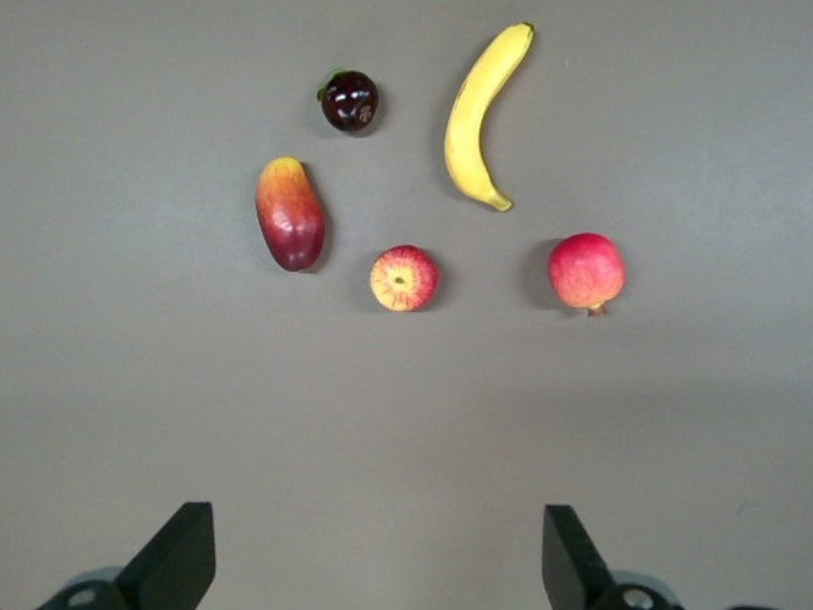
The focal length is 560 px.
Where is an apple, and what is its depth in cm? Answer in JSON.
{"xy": [403, 273], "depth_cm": 57.5}
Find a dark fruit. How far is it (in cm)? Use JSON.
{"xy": [348, 99], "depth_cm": 57.2}
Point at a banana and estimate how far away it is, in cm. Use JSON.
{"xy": [503, 55], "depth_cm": 57.1}
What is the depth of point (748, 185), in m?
0.603
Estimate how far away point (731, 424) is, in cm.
63.4
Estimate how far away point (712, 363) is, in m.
0.628
